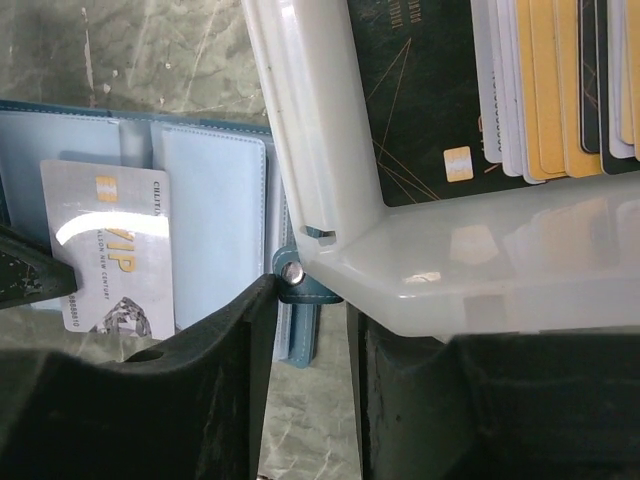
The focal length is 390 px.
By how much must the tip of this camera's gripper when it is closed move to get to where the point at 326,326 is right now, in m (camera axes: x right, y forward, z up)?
(0.003, 0.025, -0.023)

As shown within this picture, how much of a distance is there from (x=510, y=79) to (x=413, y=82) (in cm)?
3.1

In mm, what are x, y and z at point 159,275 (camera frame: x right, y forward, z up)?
(-76, 177, -17)

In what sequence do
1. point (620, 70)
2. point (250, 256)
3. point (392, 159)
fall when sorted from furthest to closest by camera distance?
point (250, 256) → point (392, 159) → point (620, 70)

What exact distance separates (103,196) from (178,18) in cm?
8.0

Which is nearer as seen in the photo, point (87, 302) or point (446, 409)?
point (446, 409)

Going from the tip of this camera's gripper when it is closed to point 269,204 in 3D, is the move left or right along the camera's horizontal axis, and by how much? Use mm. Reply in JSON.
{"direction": "left", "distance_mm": 19}

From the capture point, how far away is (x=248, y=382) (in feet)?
0.271

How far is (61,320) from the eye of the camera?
231mm

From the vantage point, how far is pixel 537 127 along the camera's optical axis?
0.112m

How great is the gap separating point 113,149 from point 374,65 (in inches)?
4.42

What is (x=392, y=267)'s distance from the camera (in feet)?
0.294

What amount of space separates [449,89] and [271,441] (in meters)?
0.185

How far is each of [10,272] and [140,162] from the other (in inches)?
2.93

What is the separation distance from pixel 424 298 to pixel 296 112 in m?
0.062

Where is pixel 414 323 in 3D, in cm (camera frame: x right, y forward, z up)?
(1.7, 7.8, -1.7)

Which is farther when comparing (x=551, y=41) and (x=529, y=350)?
(x=551, y=41)

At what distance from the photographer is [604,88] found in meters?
0.103

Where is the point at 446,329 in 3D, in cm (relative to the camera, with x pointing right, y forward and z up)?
(2.3, 7.5, -1.8)

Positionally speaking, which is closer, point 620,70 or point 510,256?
point 510,256

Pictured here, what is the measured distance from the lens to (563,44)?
0.344ft

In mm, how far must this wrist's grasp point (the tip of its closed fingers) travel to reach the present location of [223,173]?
56

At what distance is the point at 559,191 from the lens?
0.380 ft

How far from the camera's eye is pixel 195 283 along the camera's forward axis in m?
0.172

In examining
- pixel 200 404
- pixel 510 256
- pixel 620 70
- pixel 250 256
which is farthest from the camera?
pixel 250 256

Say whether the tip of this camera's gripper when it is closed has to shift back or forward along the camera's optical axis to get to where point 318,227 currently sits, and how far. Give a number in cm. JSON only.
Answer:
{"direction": "back", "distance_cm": 3.4}

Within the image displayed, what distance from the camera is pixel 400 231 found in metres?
0.117
